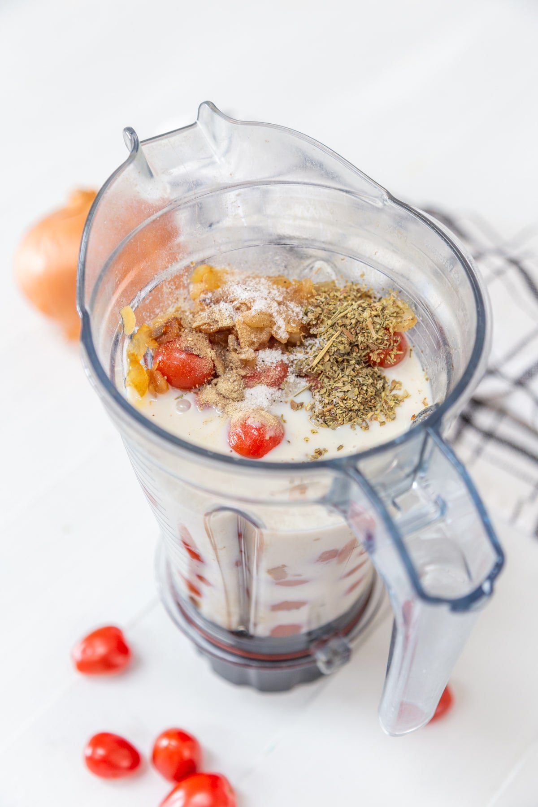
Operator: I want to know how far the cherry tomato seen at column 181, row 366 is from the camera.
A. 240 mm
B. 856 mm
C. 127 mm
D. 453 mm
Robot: D. 453 mm
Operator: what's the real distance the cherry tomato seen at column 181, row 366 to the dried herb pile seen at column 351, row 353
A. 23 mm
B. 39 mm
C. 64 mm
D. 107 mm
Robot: C. 64 mm
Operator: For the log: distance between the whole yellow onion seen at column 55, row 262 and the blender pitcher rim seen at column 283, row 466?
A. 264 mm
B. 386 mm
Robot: A. 264 mm
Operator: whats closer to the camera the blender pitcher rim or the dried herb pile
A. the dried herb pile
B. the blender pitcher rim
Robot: B. the blender pitcher rim
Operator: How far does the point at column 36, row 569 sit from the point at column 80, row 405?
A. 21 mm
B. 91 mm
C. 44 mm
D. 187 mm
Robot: B. 91 mm
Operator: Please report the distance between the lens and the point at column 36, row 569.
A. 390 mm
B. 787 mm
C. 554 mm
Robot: C. 554 mm
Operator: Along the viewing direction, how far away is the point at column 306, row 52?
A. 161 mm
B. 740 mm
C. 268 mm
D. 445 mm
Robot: B. 740 mm
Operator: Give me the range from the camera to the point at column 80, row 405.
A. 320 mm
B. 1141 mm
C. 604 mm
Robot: C. 604 mm
